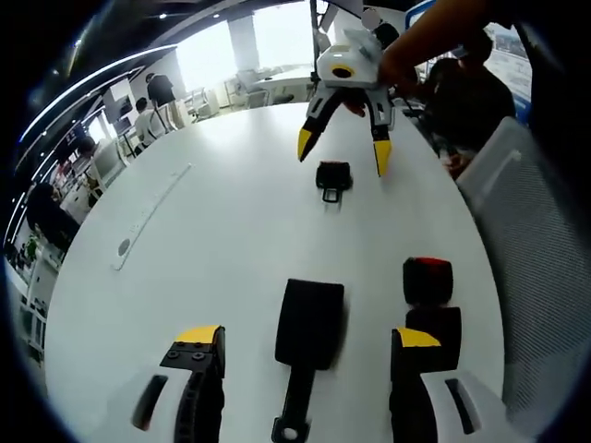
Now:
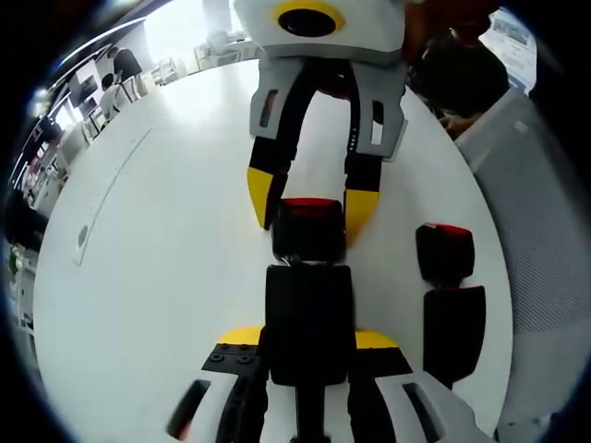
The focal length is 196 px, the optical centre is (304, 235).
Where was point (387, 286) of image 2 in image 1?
[376, 307]
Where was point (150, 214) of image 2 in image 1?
[193, 237]
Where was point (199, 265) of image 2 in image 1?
[232, 280]
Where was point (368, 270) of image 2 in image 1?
[361, 294]
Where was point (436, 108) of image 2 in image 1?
[449, 146]
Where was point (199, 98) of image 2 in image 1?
[234, 140]
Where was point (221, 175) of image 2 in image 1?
[254, 214]
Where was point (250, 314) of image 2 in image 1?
[268, 319]
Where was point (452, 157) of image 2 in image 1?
[452, 197]
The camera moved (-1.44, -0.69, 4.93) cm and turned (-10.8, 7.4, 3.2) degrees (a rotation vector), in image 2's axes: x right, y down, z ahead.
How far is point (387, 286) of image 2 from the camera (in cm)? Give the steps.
Match in image 1: (376, 307)
Lens distortion: too large to triangulate
Estimated depth ≈ 13.3 cm
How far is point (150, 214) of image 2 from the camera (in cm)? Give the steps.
Match in image 1: (193, 237)
Lens distortion: too large to triangulate
Estimated depth ≈ 15.7 cm
